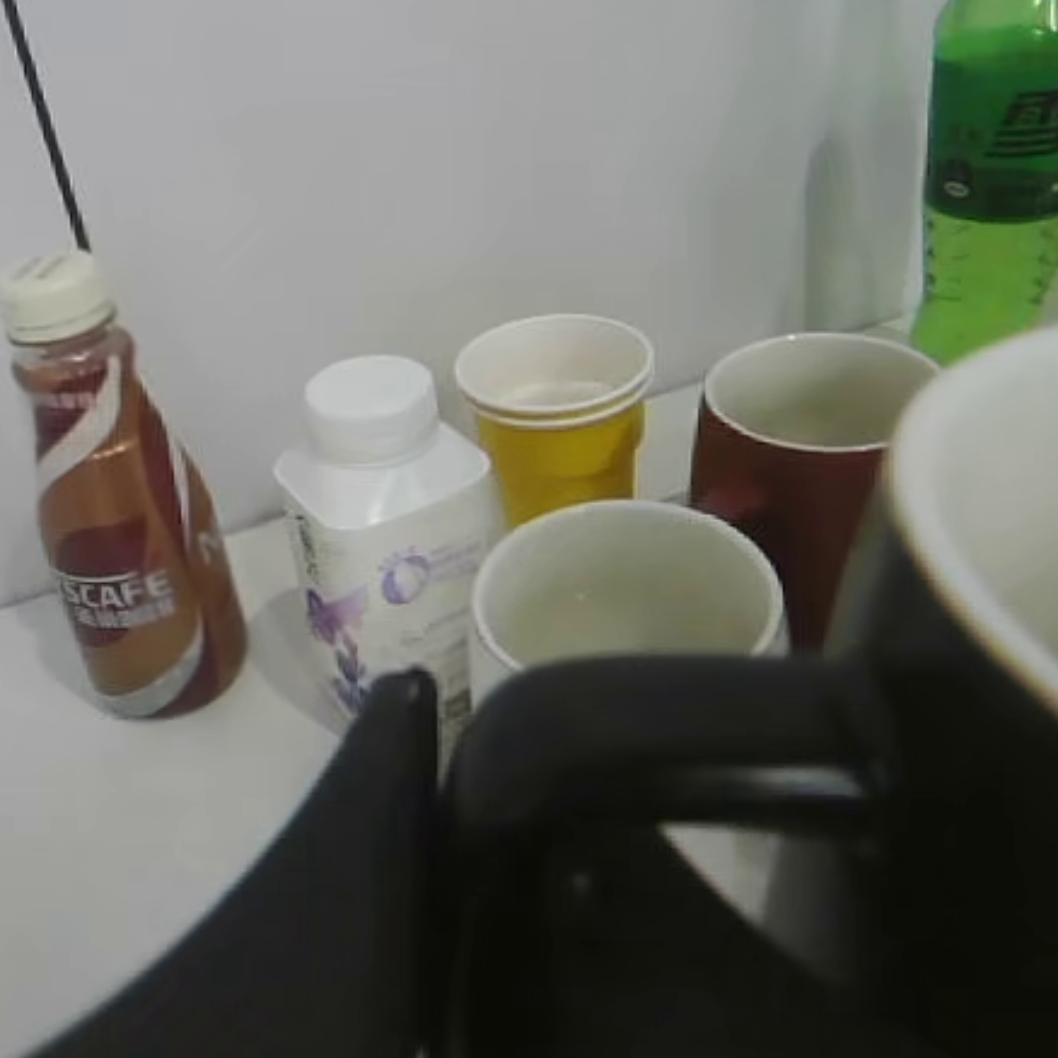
If a laser pointer's dot moved from the bottle at <129, 520> to the cup on a screen displaying this picture, would it travel left or right?
Right.
False or true: from the camera, it is false that the cup is right of the bottle at <129, 520>?
False.
